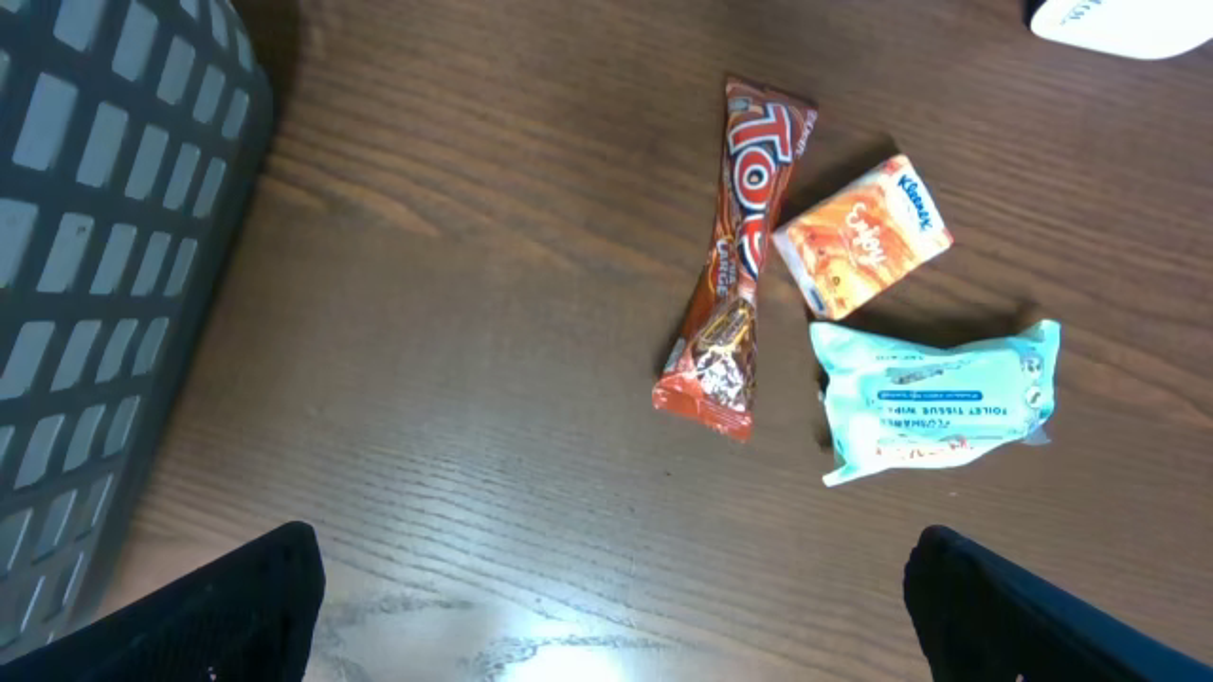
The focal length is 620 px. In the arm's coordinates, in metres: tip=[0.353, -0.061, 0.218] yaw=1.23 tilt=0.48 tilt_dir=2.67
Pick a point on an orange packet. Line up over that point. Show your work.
Orange packet: pixel (853, 245)
Where the gripper would land: (578, 413)
Error right in the picture ≈ 0.131 m
Error up in the picture ≈ 0.086 m
Picture right, in the arm's axes = (cos(yaw), sin(yaw)) = (cos(1.23), sin(1.23)) = (0.334, 0.942)
Picture up, in the arm's axes = (-sin(yaw), cos(yaw)) = (-0.942, 0.334)
Move = error right · picture right + error up · picture up = 0.131 · (0.334, 0.942) + 0.086 · (-0.942, 0.334) = (-0.037, 0.152) m
Goal = tip + move = (0.353, -0.061) + (-0.037, 0.152) = (0.316, 0.091) m
Distance to move = √((-0.037)² + 0.152²) = 0.156 m
Lined up already (within 0.02 m)? 0.156 ≥ 0.02, so no
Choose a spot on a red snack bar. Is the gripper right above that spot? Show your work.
Red snack bar: pixel (706, 385)
Where the gripper would land: (578, 413)
Error right in the picture ≈ 0.061 m
Error up in the picture ≈ 0.016 m
Picture right, in the arm's axes = (cos(yaw), sin(yaw)) = (cos(1.23), sin(1.23)) = (0.334, 0.942)
Picture up, in the arm's axes = (-sin(yaw), cos(yaw)) = (-0.942, 0.334)
Move = error right · picture right + error up · picture up = 0.061 · (0.334, 0.942) + 0.016 · (-0.942, 0.334) = (0.005, 0.063) m
Goal = tip + move = (0.353, -0.061) + (0.005, 0.063) = (0.358, 0.002) m
Distance to move = √(0.005² + 0.063²) = 0.063 m
Lined up (within 0.02 m)? 0.063 ≥ 0.02, so no
